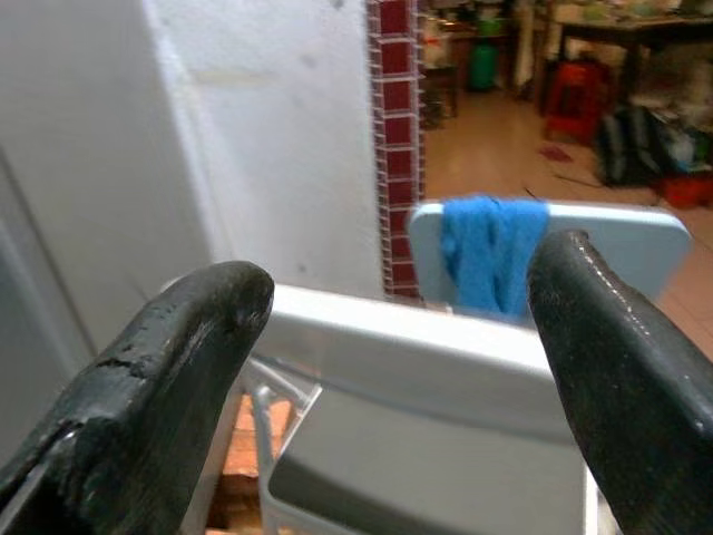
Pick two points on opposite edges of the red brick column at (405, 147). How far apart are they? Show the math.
Physical span ~ 7.3 cm
Edges: (374, 149), (422, 146)
Apparent span = sqrt((422 - 374)**2 + (149 - 146)**2) = 48 px
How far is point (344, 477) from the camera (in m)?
0.549
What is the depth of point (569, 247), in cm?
8.9
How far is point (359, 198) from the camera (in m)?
0.752
